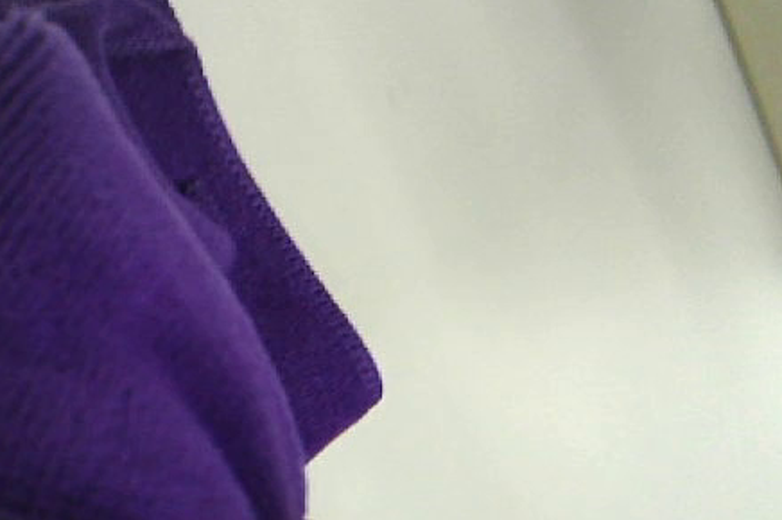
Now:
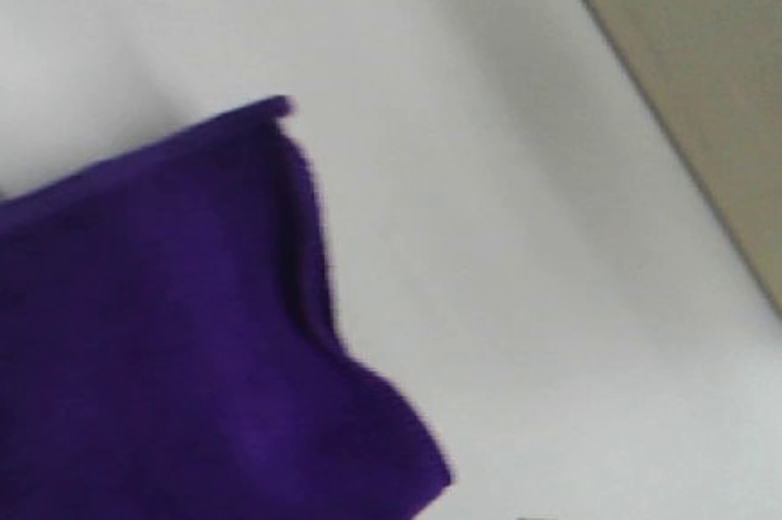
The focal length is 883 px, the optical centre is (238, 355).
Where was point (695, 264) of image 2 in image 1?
[725, 170]
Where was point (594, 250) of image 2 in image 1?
[621, 142]
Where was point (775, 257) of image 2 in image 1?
out of view
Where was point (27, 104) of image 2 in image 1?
out of view
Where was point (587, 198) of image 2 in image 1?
[619, 80]
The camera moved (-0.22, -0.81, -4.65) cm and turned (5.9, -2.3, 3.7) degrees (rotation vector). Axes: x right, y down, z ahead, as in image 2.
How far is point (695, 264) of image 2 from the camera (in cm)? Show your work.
Same point in image 1: (725, 170)
Lens distortion: small
Without the rotation = (725, 170) rotated by (-5.9, 2.3, -3.7) degrees = (753, 228)
Disparity in x = 753 - 695 = 58 px
Pixels from centre = 753 - 238 = 515 px
Depth = (focal length * move right - pixels from centre * move ahead) / disparity = (883 * (-0.22) - 515 * (-4.65)) / 58 = (-194.26 - (-2394.75)) / 58 = 2200.49 / 58 = 37.9 cm
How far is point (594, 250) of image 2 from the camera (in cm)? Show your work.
Same point in image 1: (621, 142)
Lens distortion: small
Without the rotation = (621, 142) rotated by (-5.9, 2.3, -3.7) degrees = (644, 208)
Disparity in x = 644 - 594 = 50 px
Pixels from centre = 644 - 238 = 406 px
Depth = (focal length * move right - pixels from centre * move ahead) / disparity = (883 * (-0.22) - 406 * (-4.65)) / 50 = (-194.26 - (-1887.9)) / 50 = 1693.64 / 50 = 33.9 cm
